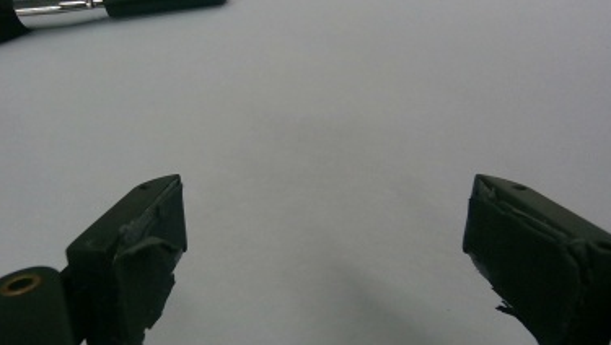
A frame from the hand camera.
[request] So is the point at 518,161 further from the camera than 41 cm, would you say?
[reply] no
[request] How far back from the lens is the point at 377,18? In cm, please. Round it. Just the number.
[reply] 24
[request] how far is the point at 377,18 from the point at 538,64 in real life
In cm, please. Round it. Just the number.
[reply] 10
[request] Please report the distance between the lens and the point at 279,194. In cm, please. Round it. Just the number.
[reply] 16
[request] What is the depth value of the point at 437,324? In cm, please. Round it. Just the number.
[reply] 13
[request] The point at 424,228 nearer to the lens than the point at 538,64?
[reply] yes
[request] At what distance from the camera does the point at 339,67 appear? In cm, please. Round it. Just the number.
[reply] 21
